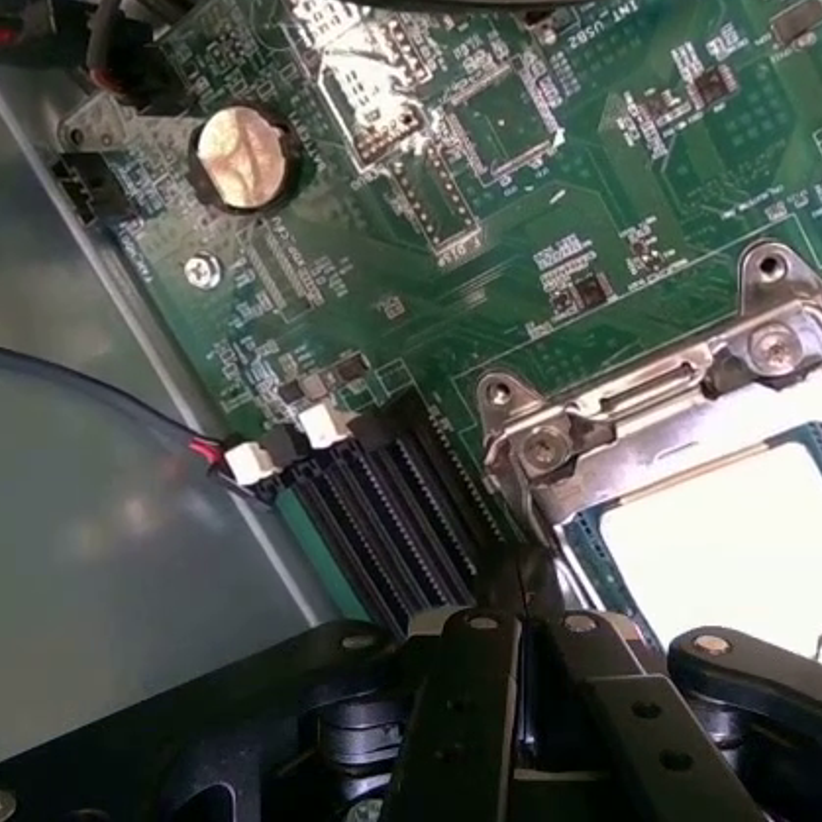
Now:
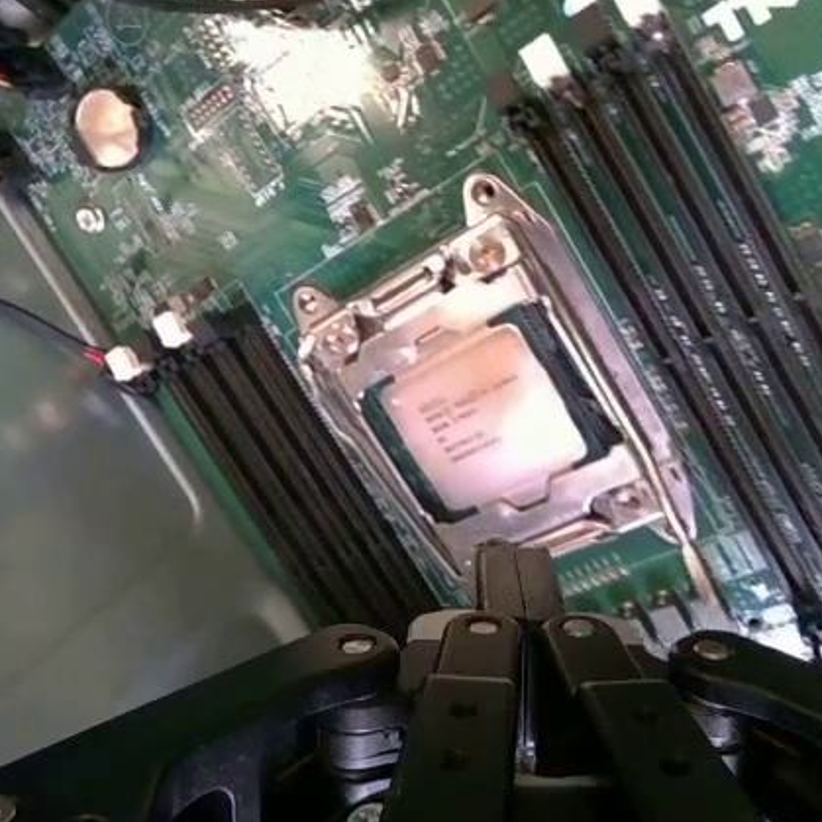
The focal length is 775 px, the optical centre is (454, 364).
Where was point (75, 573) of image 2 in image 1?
hidden
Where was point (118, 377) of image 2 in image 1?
[241, 480]
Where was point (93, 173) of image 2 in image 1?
[212, 213]
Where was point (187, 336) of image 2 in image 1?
[343, 435]
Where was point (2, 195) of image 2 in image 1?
[89, 237]
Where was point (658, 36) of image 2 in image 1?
out of view
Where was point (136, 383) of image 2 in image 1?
[261, 488]
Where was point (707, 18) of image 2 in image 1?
out of view
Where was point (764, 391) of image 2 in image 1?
out of view
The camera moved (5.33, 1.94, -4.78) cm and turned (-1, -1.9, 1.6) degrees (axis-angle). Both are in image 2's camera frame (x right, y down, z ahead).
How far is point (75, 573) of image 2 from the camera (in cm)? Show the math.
Same point in image 1: hidden, so can't triangulate
Depth ≈ 19.1 cm
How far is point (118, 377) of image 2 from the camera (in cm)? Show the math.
Same point in image 1: (241, 480)
Lens distortion: small
With the camera's turn undone = (241, 480) rotated by (1, 1.9, -1.6) degrees = (272, 471)
Disparity in x = 272 − 118 = 154 px
Pixels from centre = 272 − 454 = -182 px
Depth = (focal length × move right − pixels from centre × move ahead) ÷ disparity = (775 × 5.33 − (-182) × (-4.78)) ÷ 154 = (4130.75 − 869.96) ÷ 154 = 3260.79 ÷ 154 = 21.2 cm
